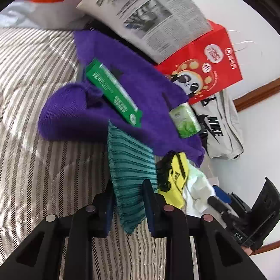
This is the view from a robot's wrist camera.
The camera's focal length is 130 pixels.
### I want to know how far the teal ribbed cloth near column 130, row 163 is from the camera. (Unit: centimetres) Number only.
11.9

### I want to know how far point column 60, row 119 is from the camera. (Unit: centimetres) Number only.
10.1

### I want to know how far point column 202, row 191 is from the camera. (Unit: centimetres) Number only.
23.3

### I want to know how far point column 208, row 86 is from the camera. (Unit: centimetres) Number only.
38.6

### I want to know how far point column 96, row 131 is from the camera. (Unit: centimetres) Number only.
12.5

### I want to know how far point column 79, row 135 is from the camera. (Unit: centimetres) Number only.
12.2

